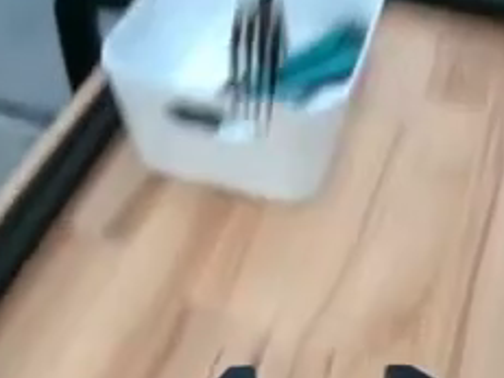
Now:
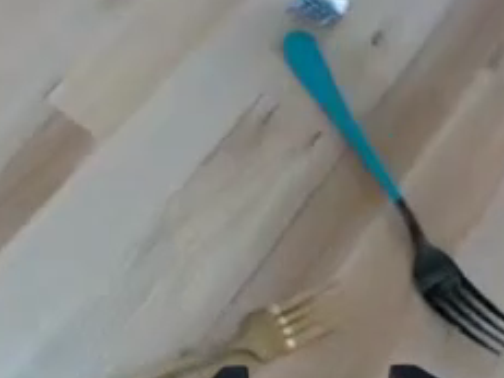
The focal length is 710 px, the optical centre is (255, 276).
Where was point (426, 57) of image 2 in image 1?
out of view
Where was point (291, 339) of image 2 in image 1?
out of view
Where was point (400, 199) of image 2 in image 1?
out of view
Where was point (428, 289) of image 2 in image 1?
out of view
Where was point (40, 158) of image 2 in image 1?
out of view
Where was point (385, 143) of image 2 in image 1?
out of view
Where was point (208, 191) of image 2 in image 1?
out of view
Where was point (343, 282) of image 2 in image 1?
out of view
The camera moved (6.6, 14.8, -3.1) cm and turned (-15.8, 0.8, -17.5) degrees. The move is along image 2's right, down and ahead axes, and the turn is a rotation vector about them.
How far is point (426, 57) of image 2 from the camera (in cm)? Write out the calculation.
Same point in image 1: out of view, so can't triangulate
Depth by eye: about 40.0 cm
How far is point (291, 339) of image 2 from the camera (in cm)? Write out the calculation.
Same point in image 1: out of view, so can't triangulate
Depth by eye: about 33.3 cm
